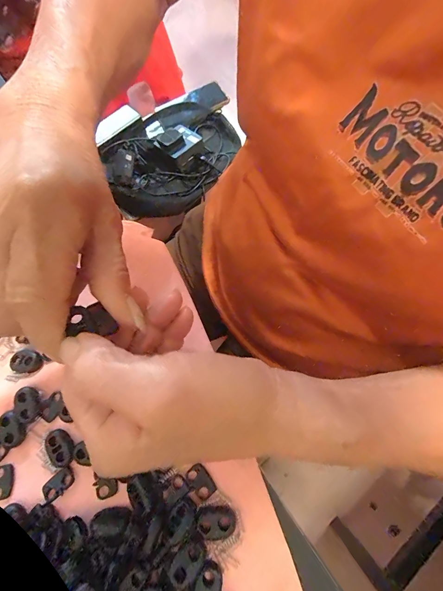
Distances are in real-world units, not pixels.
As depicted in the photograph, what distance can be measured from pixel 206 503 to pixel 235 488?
0.018m

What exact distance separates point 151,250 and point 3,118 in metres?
0.112

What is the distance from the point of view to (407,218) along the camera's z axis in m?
0.155

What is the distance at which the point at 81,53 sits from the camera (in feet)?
0.569

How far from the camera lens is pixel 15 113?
0.155 meters

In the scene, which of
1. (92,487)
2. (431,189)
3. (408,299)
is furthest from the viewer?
(408,299)

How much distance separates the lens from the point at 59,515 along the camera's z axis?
0.549ft

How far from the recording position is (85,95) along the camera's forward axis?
17.0 cm

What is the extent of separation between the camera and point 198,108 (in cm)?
65.5

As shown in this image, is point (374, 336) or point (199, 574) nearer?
point (199, 574)

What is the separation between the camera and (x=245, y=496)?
168mm

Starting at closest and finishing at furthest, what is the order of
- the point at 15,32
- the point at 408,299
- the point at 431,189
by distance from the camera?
the point at 431,189 → the point at 408,299 → the point at 15,32

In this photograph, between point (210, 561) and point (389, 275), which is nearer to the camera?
point (210, 561)

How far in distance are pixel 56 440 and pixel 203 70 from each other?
0.810m

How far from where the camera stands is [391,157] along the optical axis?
0.506 feet

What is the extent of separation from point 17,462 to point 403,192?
10.58 inches

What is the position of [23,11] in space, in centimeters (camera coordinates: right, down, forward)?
(-66.2, -95.1, 99.9)

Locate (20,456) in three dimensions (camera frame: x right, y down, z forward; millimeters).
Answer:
(-123, 99, 183)

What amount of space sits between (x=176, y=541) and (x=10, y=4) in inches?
59.02

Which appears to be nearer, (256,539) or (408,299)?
(256,539)

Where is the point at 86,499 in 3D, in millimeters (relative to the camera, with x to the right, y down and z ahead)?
(-77, 116, 170)

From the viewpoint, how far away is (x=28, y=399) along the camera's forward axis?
0.186m
